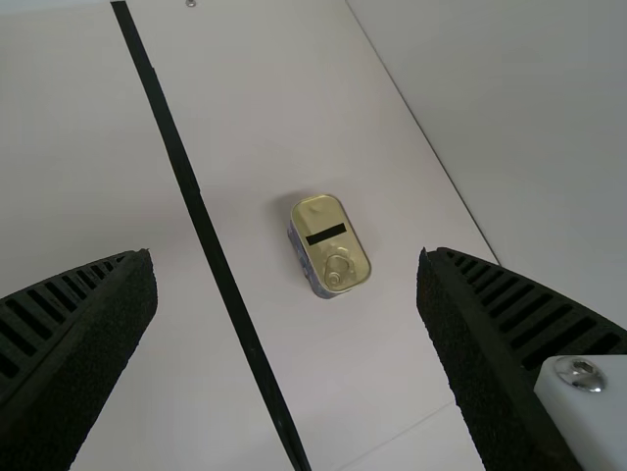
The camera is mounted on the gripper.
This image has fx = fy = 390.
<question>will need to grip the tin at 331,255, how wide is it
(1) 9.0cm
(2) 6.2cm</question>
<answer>(2)</answer>
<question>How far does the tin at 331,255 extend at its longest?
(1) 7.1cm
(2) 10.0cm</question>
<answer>(2)</answer>
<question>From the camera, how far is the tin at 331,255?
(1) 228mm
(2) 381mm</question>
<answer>(2)</answer>
